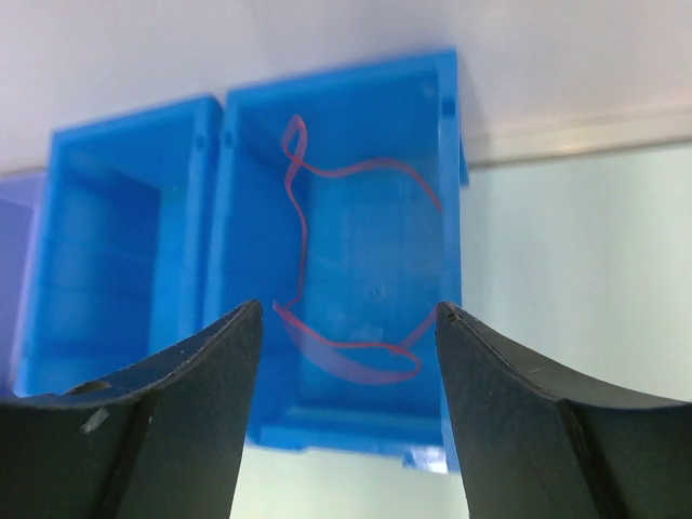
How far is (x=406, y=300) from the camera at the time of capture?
32.7cm

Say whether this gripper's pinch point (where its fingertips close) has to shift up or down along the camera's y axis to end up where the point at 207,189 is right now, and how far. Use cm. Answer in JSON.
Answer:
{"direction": "up", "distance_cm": 6.4}

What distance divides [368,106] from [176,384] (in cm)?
23.5

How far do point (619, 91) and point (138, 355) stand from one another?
43.9 centimetres

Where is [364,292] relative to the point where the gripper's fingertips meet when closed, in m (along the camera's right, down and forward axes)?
(0.012, 0.007, 0.190)

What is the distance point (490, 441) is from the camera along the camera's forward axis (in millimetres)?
91

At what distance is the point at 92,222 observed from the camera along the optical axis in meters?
0.353

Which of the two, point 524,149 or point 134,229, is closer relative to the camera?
point 524,149

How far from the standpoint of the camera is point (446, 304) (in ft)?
0.448

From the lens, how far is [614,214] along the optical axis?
29.4 centimetres

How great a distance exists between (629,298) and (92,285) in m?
0.407

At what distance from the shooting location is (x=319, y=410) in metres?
0.325

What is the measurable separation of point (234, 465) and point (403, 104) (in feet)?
0.751

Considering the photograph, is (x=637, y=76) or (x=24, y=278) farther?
(x=24, y=278)

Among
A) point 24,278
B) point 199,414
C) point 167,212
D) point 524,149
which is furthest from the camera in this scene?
point 24,278

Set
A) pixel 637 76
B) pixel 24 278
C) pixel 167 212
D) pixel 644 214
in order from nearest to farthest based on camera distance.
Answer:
pixel 637 76 < pixel 644 214 < pixel 167 212 < pixel 24 278

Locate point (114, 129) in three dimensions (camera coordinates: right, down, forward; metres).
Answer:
(-0.175, -0.099, 0.310)

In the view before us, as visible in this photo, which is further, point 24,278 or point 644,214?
point 24,278

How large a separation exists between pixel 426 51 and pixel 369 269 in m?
0.164

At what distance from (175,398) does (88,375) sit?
12.79 inches

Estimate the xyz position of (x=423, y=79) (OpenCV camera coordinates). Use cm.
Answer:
(4.2, -10.6, 24.4)

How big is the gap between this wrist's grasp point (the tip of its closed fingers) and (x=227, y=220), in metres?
0.146

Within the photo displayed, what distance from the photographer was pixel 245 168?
28.5 centimetres

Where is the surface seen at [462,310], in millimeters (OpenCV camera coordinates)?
(33, 15, 127)

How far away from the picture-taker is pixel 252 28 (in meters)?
0.227

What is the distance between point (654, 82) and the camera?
0.273m

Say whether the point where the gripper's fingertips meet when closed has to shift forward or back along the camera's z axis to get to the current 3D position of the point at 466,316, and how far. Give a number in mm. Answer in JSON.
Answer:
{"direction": "back", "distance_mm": 28}
